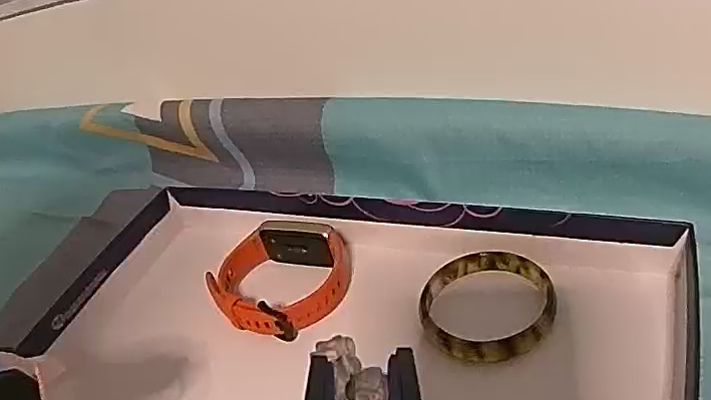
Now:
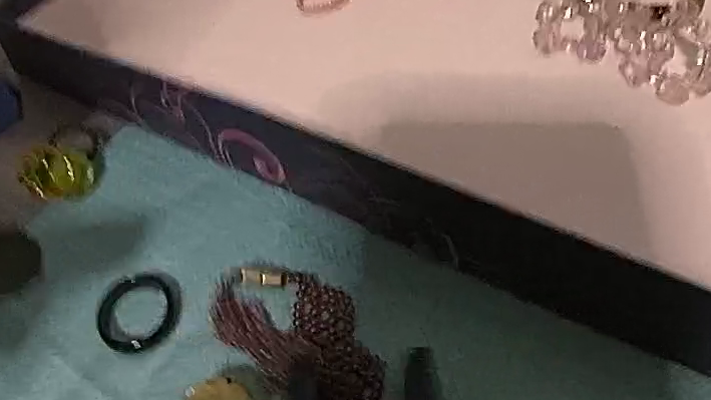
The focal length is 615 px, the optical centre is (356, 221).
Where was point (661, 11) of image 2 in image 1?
[513, 340]
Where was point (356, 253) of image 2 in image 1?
out of view
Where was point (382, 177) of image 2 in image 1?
out of view
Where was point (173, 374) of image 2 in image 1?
out of view
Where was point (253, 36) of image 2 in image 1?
out of view
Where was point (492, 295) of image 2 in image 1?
out of view
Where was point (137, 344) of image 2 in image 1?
out of view
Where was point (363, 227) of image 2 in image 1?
out of view
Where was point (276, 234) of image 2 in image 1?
out of view
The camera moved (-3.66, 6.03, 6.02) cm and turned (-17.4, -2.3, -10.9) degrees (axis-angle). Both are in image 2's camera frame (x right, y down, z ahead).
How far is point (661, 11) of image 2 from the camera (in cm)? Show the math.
Same point in image 1: (513, 340)
Lens distortion: too large to triangulate
Depth by eye ~ 18.6 cm
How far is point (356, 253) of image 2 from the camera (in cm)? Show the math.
Same point in image 1: out of view, so can't triangulate
Depth by eye ~ 15.4 cm
